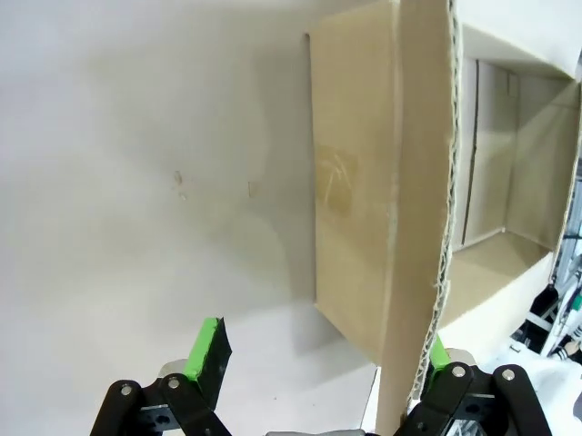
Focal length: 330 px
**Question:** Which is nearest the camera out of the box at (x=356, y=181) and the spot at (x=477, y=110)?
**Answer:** the box at (x=356, y=181)

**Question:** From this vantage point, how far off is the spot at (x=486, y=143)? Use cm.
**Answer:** around 36.4 cm

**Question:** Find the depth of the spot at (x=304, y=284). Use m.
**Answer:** around 0.310 m

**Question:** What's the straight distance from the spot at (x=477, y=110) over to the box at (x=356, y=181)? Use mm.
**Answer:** around 250 mm

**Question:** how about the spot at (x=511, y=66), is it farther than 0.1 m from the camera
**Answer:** yes

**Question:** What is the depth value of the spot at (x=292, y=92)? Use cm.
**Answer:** around 23.9 cm

